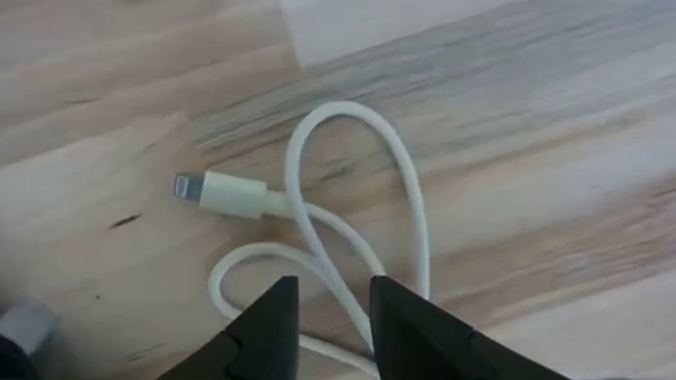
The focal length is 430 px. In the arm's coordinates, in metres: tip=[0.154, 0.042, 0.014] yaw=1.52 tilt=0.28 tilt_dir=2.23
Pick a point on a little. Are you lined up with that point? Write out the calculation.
Little: pixel (334, 352)
Spot straight below the gripper: (327, 287)
Gap right in the picture ≈ 0.003 m
Gap up in the picture ≈ -0.022 m
Picture right, in the arm's axes = (cos(yaw), sin(yaw)) = (cos(1.52), sin(1.52)) = (0.051, 0.999)
Picture up, in the arm's axes = (-sin(yaw), cos(yaw)) = (-0.999, 0.051)
Move = gap right × picture right + gap up × picture up = 0.003 × (0.051, 0.999) + (-0.022) × (-0.999, 0.051) = (0.022, 0.002) m
New position = tip + move = (0.154, 0.042) + (0.022, 0.002) = (0.176, 0.044) m
Distance to move = √(0.022² + 0.002²) = 0.022 m
Lined up (within 0.02 m)? 0.022 ≥ 0.02, so no
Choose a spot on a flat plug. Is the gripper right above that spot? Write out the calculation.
Flat plug: pixel (218, 191)
Spot straight below the gripper: (327, 287)
Gap right in the picture ≈ -0.029 m
Gap up in the picture ≈ 0.027 m
Picture right, in the arm's axes = (cos(yaw), sin(yaw)) = (cos(1.52), sin(1.52)) = (0.051, 0.999)
Picture up, in the arm's axes = (-sin(yaw), cos(yaw)) = (-0.999, 0.051)
Move = gap right × picture right + gap up × picture up = -0.029 × (0.051, 0.999) + 0.027 × (-0.999, 0.051) = (-0.028, -0.028) m
New position = tip + move = (0.154, 0.042) + (-0.028, -0.028) = (0.126, 0.014) m
Distance to move = √((-0.028)² + (-0.028)²) = 0.040 m
Lined up (within 0.02 m)? 0.040 ≥ 0.02, so no
